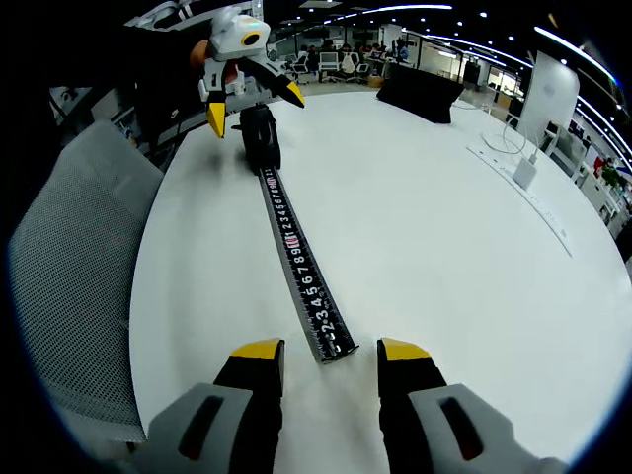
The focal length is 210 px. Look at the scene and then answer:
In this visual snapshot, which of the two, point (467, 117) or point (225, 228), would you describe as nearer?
point (225, 228)

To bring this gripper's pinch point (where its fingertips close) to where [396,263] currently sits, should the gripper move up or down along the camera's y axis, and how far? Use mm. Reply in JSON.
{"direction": "up", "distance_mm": 44}

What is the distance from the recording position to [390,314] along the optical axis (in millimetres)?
147

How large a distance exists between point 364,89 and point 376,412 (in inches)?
180.41

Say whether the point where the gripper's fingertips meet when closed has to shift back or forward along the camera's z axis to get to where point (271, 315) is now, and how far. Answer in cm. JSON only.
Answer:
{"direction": "forward", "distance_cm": 2.5}

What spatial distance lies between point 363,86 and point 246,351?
4.92 meters

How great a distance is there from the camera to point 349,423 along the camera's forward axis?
0.10m

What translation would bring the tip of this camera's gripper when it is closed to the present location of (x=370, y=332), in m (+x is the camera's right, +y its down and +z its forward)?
(0.030, 0.003, 0.015)

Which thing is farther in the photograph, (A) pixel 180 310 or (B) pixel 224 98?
(B) pixel 224 98

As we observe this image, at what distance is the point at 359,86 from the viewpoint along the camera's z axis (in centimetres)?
349.8

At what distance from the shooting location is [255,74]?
0.23 m

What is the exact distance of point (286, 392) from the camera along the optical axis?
0.12 meters

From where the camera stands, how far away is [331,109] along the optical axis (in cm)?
43.7

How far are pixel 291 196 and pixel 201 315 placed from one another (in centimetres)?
15.7

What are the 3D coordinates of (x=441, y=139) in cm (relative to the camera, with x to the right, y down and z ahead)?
(23.7, -20.7, 33.6)

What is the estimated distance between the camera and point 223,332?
0.14 m

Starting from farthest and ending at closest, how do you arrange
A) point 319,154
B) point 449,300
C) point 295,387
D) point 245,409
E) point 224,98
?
point 319,154 → point 224,98 → point 449,300 → point 295,387 → point 245,409

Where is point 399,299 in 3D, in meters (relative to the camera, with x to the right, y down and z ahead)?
(0.060, 0.045, 0.154)

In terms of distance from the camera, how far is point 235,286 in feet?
0.54

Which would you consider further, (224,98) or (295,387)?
(224,98)

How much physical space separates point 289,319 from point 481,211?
255mm

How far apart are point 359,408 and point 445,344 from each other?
0.261ft

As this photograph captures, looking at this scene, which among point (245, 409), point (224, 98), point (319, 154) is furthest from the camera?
point (319, 154)

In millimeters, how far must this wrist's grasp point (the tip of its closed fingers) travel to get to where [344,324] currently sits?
14

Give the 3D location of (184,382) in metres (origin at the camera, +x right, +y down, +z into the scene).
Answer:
(-0.111, 0.111, 0.111)

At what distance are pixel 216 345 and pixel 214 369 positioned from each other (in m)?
0.02

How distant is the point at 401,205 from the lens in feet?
0.72
